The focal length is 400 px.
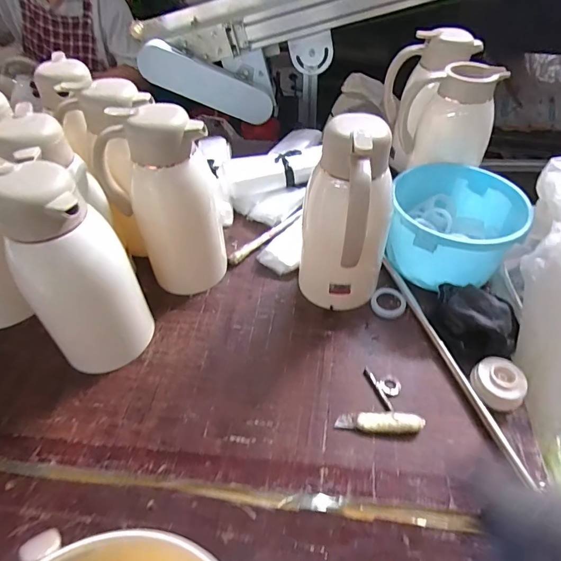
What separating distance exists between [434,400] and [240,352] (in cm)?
28.2

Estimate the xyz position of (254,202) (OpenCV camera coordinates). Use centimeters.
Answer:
(-5.4, -15.9, 82.6)

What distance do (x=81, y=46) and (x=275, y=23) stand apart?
608mm

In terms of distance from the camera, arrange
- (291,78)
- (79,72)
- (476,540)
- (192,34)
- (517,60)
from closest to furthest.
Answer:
(476,540) < (79,72) < (192,34) < (291,78) < (517,60)

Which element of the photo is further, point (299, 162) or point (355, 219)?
point (299, 162)

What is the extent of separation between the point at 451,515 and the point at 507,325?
0.259 metres

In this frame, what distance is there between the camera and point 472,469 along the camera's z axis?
488mm

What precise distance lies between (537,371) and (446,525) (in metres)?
0.251

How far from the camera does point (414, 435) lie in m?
0.518

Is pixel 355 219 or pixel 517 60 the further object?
pixel 517 60

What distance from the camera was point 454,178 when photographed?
74.7 centimetres

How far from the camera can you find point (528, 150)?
1.854 meters

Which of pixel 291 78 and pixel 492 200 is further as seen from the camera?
pixel 291 78

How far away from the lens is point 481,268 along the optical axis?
2.102 feet

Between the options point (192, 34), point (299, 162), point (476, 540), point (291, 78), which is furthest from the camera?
point (291, 78)

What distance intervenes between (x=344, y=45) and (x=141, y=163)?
1599 mm

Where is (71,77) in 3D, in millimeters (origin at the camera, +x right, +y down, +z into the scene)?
(-339, -331, 656)

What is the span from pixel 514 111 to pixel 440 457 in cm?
209.6

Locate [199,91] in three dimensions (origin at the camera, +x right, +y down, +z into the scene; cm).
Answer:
(-21.0, -49.1, 104.9)

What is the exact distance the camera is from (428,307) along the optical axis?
64.8cm

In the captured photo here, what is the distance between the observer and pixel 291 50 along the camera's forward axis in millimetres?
997

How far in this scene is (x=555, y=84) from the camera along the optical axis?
2001 millimetres

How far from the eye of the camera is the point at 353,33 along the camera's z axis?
1.749m
